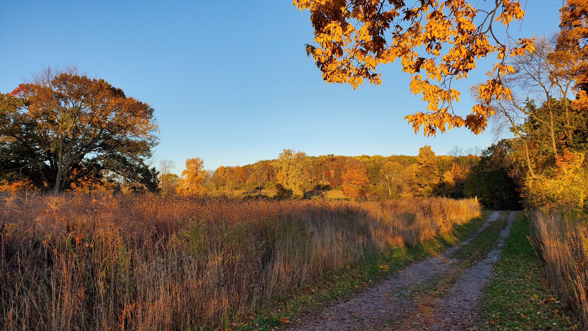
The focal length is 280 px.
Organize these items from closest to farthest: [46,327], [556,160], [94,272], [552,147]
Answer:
[46,327] → [94,272] → [556,160] → [552,147]

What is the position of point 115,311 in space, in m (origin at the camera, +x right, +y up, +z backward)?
(-2.35, -1.92, -3.74)

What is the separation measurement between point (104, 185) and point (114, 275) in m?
24.0

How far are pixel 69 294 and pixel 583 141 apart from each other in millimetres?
33221

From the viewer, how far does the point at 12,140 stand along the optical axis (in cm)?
2034

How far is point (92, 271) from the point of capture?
13.1 ft

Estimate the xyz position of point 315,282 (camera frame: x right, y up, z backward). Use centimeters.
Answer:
(49, -261, -634)

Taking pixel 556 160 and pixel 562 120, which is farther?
pixel 562 120

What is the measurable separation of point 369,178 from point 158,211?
76.5m

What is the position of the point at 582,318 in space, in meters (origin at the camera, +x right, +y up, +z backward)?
(4.24, -2.24, -4.18)

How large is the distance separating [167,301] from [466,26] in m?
5.78

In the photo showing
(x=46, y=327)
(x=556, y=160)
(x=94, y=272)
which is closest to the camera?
(x=46, y=327)

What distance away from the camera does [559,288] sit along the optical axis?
534 cm

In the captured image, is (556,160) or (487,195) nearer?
(556,160)

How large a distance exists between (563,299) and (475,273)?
2.86 metres

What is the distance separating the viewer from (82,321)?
11.2 feet

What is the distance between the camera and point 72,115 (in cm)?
2219

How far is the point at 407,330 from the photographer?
4.32 meters

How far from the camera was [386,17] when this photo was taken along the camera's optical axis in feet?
15.1

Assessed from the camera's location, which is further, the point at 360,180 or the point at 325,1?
the point at 360,180

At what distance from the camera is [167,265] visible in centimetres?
452

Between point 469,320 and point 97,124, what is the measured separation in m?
25.9

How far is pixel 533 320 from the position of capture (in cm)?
451
